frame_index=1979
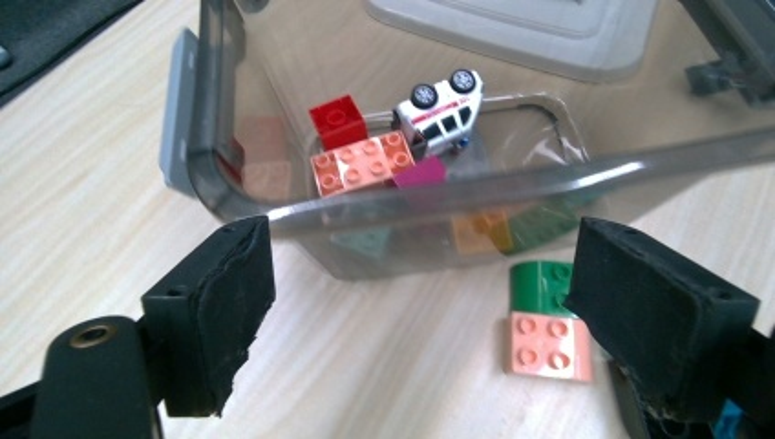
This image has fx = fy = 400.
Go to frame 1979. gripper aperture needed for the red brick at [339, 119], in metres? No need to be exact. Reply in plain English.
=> About 0.03m.
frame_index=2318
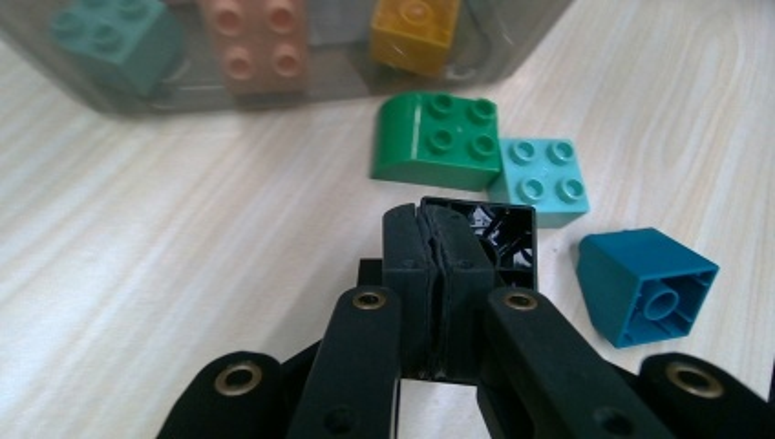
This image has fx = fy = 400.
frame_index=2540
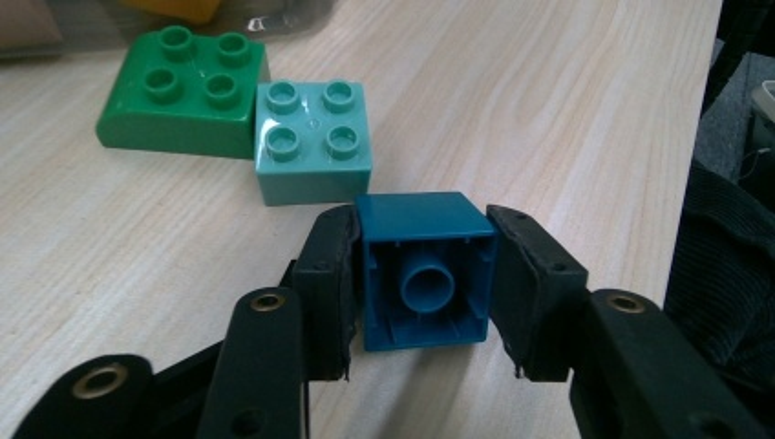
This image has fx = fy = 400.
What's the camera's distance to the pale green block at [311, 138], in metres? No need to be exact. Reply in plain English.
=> It's about 0.11m away.
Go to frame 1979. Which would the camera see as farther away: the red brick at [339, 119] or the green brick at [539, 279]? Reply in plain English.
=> It would be the red brick.
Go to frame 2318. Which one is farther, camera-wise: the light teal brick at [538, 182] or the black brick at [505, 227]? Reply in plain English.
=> The light teal brick, I'd say.
